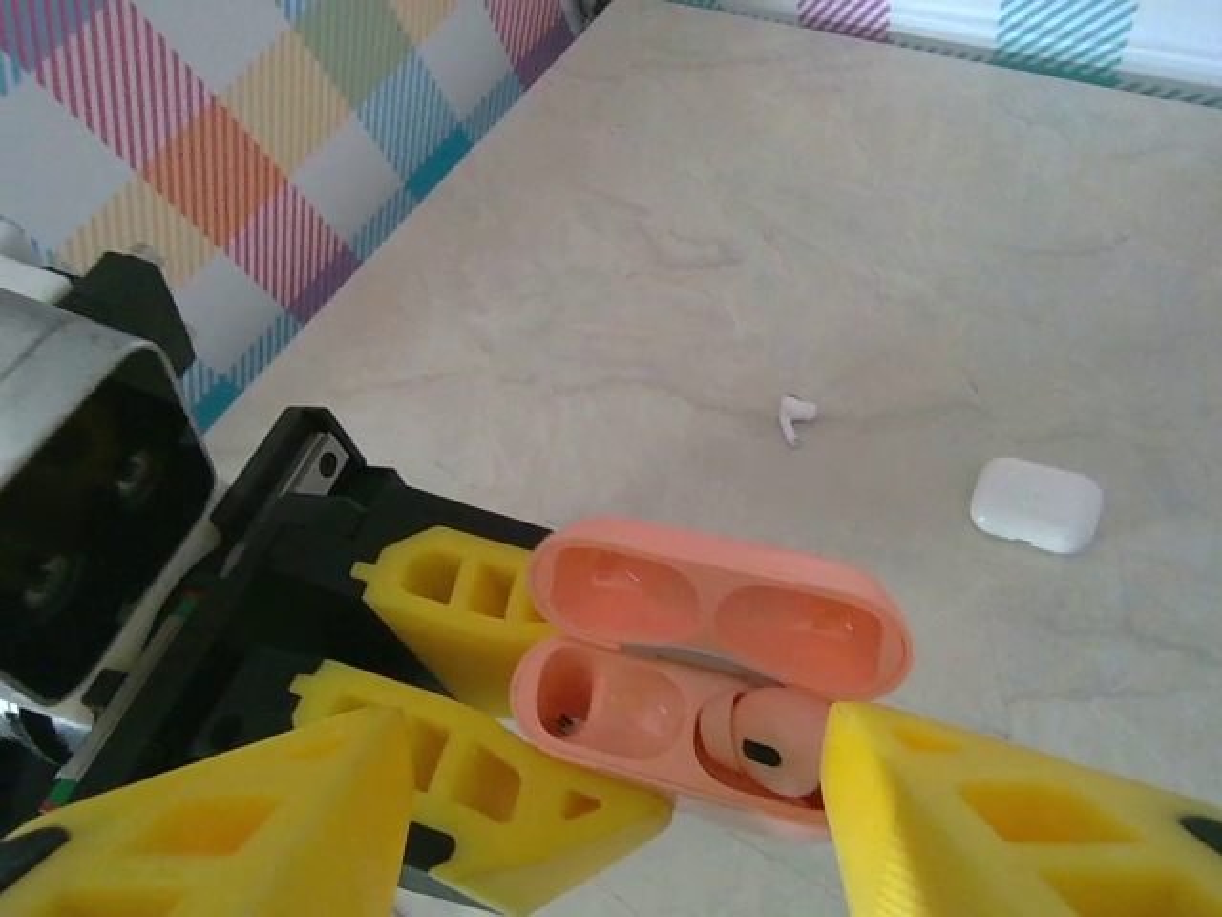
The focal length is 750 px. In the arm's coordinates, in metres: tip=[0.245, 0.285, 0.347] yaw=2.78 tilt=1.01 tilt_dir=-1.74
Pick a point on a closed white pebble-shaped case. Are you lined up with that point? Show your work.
Closed white pebble-shaped case: pixel (1037, 503)
Going straight down, the gripper lands at: (666, 774)
Error right in the image ≈ 0.142 m
Error up in the image ≈ 0.159 m
Image right, in the arm's axes = (cos(yaw), sin(yaw)) = (cos(2.78), sin(2.78)) = (-0.935, 0.354)
Image up, in the arm's axes = (-sin(yaw), cos(yaw)) = (-0.354, -0.935)
Move = error right × image right + error up × image up = 0.142 × (-0.935, 0.354) + 0.159 × (-0.354, -0.935) = (-0.189, -0.098) m
Target = tip + move = (0.245, 0.285) + (-0.189, -0.098) = (0.056, 0.187) m
Distance to move = √((-0.189)² + (-0.098)²) = 0.213 m
Lined up (within 0.02 m)? 0.213 ≥ 0.02, so no
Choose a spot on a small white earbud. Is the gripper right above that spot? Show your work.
Small white earbud: pixel (795, 415)
Going straight down, the gripper lands at: (666, 774)
Error right in the image ≈ 0.027 m
Error up in the image ≈ 0.245 m
Image right, in the arm's axes = (cos(yaw), sin(yaw)) = (cos(2.78), sin(2.78)) = (-0.935, 0.354)
Image up, in the arm's axes = (-sin(yaw), cos(yaw)) = (-0.354, -0.935)
Move = error right × image right + error up × image up = 0.027 × (-0.935, 0.354) + 0.245 × (-0.354, -0.935) = (-0.112, -0.220) m
Target = tip + move = (0.245, 0.285) + (-0.112, -0.220) = (0.133, 0.065) m
Distance to move = √((-0.112)² + (-0.220)²) = 0.247 m
Lined up (within 0.02 m)? 0.247 ≥ 0.02, so no
